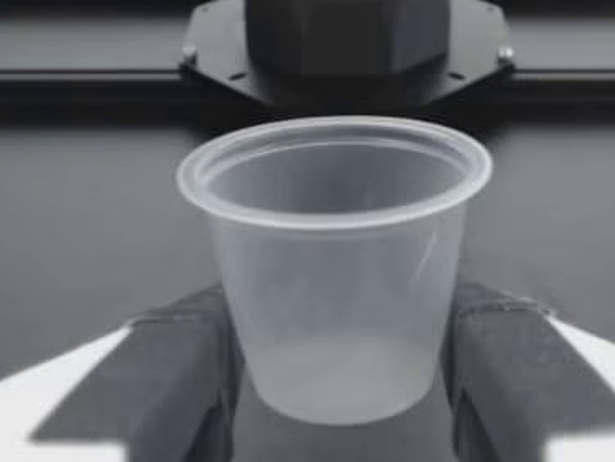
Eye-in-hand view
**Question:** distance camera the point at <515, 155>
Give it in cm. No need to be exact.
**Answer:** 56 cm

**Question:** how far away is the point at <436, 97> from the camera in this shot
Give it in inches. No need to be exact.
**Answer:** 23 in

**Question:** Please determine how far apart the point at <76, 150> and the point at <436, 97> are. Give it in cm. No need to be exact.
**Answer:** 20 cm

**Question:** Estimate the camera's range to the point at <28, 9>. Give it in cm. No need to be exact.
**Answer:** 77 cm

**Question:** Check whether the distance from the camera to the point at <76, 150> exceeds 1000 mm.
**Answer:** nope

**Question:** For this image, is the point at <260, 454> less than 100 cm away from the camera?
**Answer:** yep

